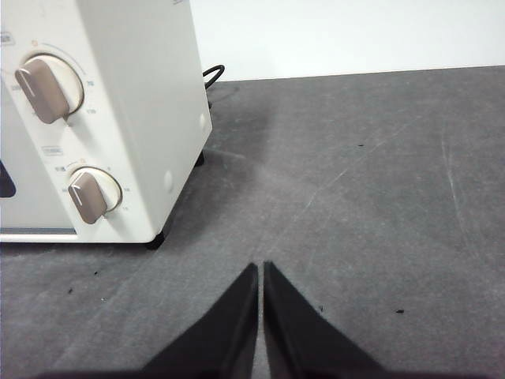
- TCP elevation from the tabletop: 11.6 cm.
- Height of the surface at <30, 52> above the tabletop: 17.3 cm.
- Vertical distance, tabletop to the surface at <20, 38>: 18.1 cm.
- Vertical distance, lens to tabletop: 20.9 cm.
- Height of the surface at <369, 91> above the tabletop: 0.0 cm.
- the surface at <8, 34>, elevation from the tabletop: 18.3 cm.
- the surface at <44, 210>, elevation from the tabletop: 5.8 cm.
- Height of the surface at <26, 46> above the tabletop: 17.6 cm.
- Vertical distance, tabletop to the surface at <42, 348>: 0.0 cm.
